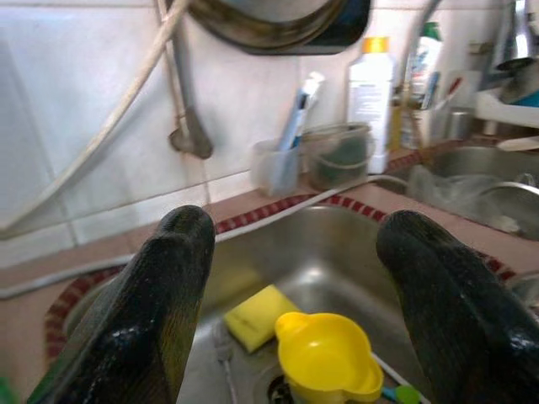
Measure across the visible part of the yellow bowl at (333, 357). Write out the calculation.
True span ≈ 10.6 cm
Endpoints: (279, 357), (371, 357)
Span in the image = 371 - 279 = 92 px
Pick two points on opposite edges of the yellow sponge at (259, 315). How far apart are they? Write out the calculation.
True span ≈ 9.4 cm
Endpoints: (236, 337), (283, 294)
Span in the image = √((283 - 236)² + (337 - 294)²) = 64 px
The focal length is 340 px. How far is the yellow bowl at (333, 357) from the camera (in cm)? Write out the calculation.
Distance from the camera = focal length × true span / span in the image = 340 × 10.6 / 92 = 39.2 cm
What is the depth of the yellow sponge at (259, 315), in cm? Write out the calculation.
Distance from the camera = focal length × true span / span in the image = 340 × 9.4 / 64 = 49.9 cm
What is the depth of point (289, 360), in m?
0.403
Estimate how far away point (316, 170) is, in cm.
53.9
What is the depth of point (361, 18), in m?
0.545
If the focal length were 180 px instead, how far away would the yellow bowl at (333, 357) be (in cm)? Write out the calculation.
Distance from the camera = focal length × true span / span in the image = 180 × 10.6 / 92 = 20.7 cm
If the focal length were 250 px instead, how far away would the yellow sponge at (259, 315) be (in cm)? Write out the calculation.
Distance from the camera = focal length × true span / span in the image = 250 × 9.4 / 64 = 36.7 cm
